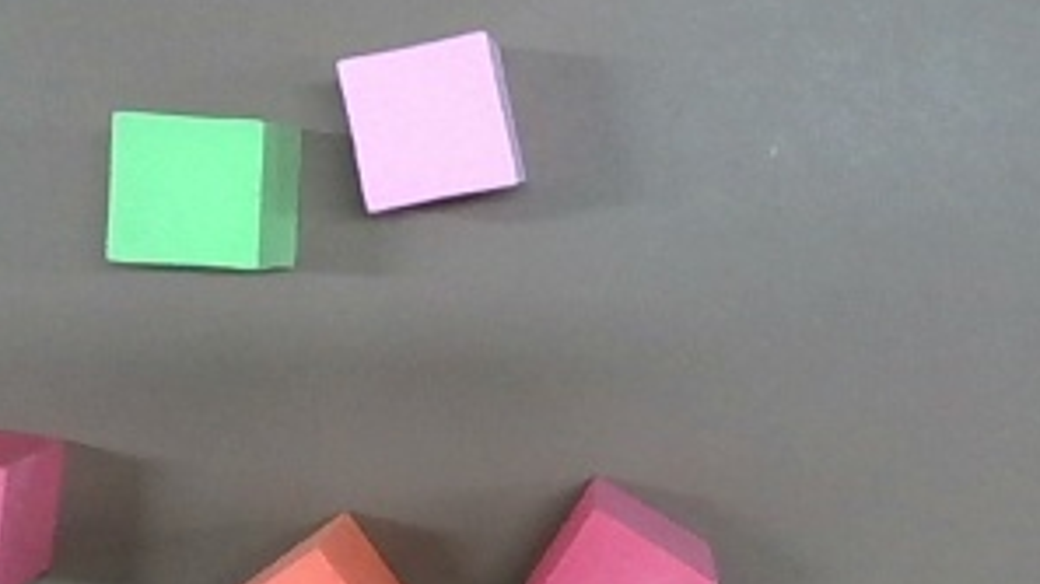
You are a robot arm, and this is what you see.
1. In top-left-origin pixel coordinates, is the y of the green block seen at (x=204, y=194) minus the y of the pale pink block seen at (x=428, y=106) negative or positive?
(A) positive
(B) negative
(A)
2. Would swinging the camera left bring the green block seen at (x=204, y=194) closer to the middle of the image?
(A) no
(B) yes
(B)
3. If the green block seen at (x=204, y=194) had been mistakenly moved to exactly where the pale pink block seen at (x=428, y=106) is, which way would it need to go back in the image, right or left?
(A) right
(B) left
(B)
